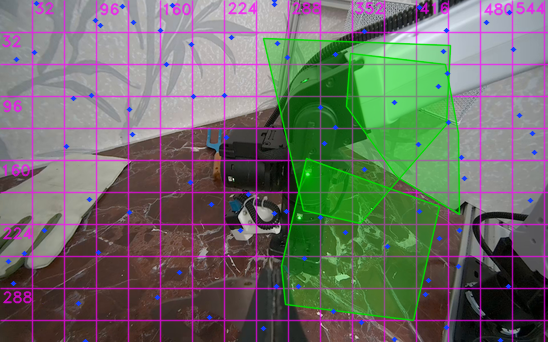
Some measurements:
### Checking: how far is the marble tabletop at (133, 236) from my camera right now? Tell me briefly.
Looks like 33.1 centimetres.

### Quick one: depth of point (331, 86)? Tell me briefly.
About 14.5 centimetres from the camera.

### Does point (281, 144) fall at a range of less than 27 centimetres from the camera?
yep

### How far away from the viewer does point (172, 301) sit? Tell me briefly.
27.3 centimetres.

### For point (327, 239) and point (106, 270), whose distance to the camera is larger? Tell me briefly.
point (327, 239)

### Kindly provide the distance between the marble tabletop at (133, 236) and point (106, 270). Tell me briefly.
5.5 centimetres

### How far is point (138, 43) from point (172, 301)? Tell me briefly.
~52.6 centimetres

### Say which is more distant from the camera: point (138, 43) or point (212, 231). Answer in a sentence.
Point (138, 43) is farther.

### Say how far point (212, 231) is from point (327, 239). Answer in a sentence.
The distance is about 22.6 centimetres.

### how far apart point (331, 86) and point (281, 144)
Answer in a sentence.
They're about 7.1 centimetres apart.

